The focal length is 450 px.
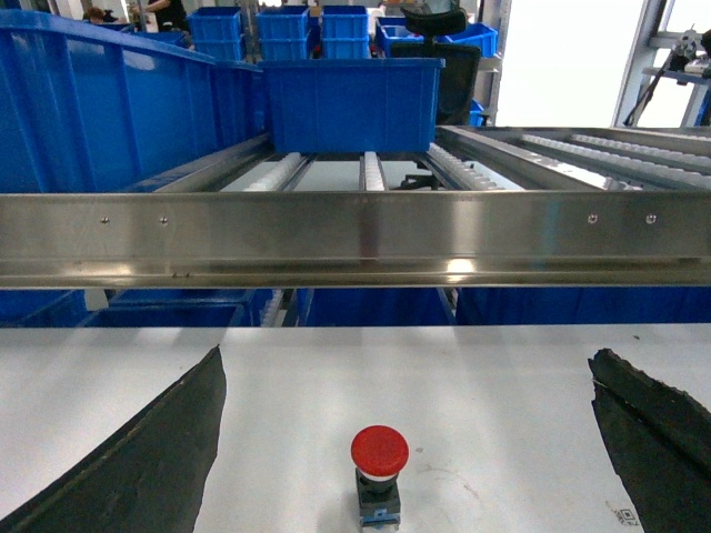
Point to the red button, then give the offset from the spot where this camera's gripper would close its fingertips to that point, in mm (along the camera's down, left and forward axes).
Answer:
(380,466), offset (99, -2, 182)

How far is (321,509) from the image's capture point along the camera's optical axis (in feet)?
1.09

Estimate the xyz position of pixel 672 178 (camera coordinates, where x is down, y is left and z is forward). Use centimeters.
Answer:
(-14.8, -46.9, 67.0)

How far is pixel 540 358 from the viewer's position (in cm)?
47.9

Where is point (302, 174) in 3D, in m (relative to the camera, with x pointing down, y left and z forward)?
(-0.187, 0.112, 0.826)

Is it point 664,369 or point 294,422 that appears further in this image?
point 664,369

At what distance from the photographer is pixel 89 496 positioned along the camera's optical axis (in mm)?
61

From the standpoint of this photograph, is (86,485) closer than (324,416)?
Yes

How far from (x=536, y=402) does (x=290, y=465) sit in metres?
0.23

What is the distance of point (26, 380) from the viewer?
0.44 meters

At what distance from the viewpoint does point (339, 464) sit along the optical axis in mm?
366

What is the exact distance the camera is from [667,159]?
0.89m

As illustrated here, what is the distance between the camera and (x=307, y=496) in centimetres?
34.1

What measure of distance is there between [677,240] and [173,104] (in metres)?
0.65

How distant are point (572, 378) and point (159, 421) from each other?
45.9 cm

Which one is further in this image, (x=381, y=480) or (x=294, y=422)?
(x=294, y=422)

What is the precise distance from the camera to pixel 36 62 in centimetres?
38.6

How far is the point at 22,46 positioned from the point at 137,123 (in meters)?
0.15
